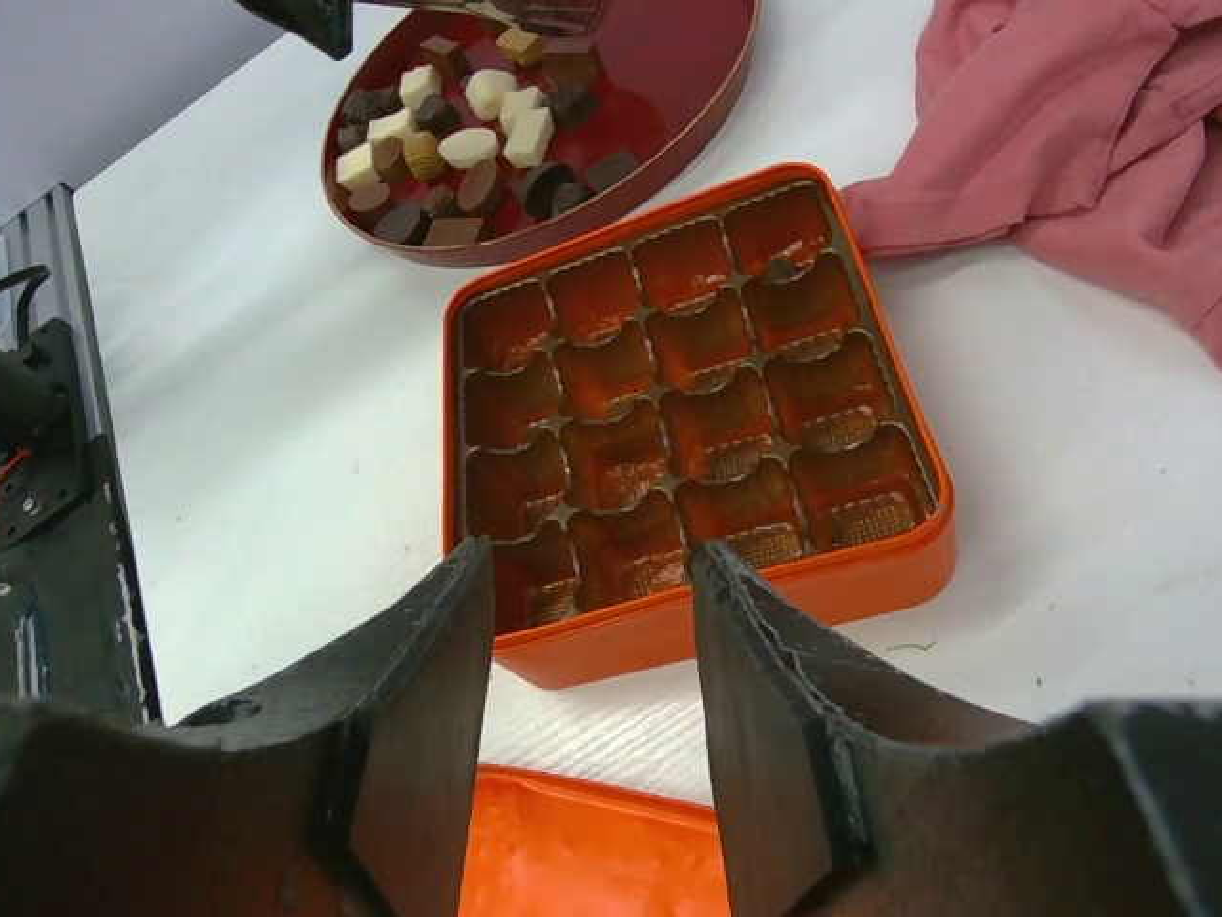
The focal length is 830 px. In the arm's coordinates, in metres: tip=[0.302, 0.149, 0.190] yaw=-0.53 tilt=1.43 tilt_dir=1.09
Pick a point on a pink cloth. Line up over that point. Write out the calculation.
Pink cloth: at (1167, 138)
Going straight down, the gripper lands at: (767, 752)
Offset right in the image ≈ 0.190 m
Offset up in the image ≈ 0.220 m
Image right, in the arm's axes = (cos(yaw), sin(yaw)) = (cos(-0.53), sin(-0.53)) = (0.863, -0.506)
Image up, in the arm's axes = (-sin(yaw), cos(yaw)) = (0.506, 0.863)
Move = offset right * image right + offset up * image up = 0.190 * (0.863, -0.506) + 0.220 * (0.506, 0.863) = (0.275, 0.094) m
New position = tip + move = (0.302, 0.149) + (0.275, 0.094) = (0.577, 0.243) m
Distance to move = sqrt(0.275^2 + 0.094^2) = 0.291 m
Lined up already (within 0.02 m)? 0.291 >= 0.02, so no
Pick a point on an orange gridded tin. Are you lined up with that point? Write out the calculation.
Orange gridded tin: at (684, 405)
Going straight down, the gripper lands at: (767, 752)
Offset right in the image ≈ -0.014 m
Offset up in the image ≈ 0.131 m
Image right, in the arm's axes = (cos(yaw), sin(yaw)) = (cos(-0.53), sin(-0.53)) = (0.863, -0.506)
Image up, in the arm's axes = (-sin(yaw), cos(yaw)) = (0.506, 0.863)
Move = offset right * image right + offset up * image up = -0.014 * (0.863, -0.506) + 0.131 * (0.506, 0.863) = (0.054, 0.120) m
New position = tip + move = (0.302, 0.149) + (0.054, 0.120) = (0.356, 0.269) m
Distance to move = sqrt(0.054^2 + 0.120^2) = 0.132 m
Lined up (within 0.02 m)? 0.132 >= 0.02, so no
